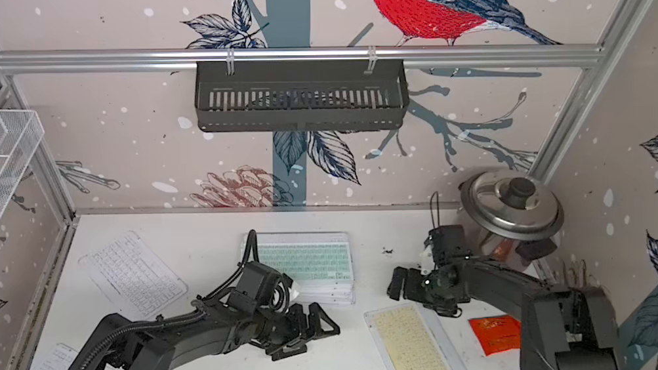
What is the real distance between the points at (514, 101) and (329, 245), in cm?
51.1
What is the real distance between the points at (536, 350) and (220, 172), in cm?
83.5
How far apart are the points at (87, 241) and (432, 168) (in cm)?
88.1
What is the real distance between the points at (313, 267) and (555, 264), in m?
0.578
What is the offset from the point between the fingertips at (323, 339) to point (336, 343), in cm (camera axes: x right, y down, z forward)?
3.7, 2.3, 8.0
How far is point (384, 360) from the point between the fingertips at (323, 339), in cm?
15.3
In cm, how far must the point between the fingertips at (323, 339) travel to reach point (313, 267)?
21.4
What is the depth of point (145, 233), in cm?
120.1
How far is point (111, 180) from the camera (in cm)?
121.6
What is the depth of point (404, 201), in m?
1.272
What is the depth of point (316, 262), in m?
1.081
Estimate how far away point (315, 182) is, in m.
1.222
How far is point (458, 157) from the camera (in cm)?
116.1
